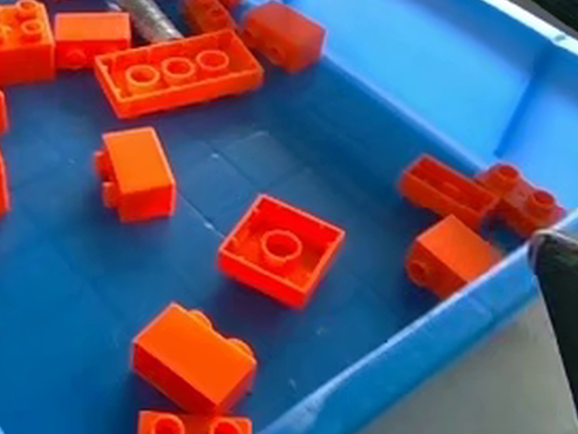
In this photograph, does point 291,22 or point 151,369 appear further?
point 291,22

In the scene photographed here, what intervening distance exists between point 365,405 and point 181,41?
0.629ft

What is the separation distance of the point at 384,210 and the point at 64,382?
0.13 meters

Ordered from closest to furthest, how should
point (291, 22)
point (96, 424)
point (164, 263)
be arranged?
point (96, 424), point (164, 263), point (291, 22)

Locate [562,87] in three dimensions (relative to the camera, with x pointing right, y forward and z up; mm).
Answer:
(90, 296, 44)

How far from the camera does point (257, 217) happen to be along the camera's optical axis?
0.922ft

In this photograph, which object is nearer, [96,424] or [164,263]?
[96,424]

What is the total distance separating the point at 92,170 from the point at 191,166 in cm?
3.7

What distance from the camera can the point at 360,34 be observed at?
0.35m

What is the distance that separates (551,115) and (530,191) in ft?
0.09

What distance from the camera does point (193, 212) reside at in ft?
0.95

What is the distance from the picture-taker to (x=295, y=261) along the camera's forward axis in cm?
26.9

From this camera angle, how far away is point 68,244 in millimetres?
271

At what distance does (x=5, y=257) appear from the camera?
0.864 feet

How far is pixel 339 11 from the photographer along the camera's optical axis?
34.9 centimetres

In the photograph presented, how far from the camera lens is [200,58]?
12.94 inches

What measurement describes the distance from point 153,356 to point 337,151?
12.5 cm

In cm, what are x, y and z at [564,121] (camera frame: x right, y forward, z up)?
(9.2, 30.0, 3.3)

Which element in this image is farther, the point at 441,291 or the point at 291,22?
the point at 291,22

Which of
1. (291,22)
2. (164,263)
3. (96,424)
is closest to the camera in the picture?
(96,424)

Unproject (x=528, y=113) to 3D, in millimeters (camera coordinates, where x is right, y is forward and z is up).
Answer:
(83, 309, 37)

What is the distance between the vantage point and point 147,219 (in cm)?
28.5

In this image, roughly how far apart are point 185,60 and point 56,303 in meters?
0.12
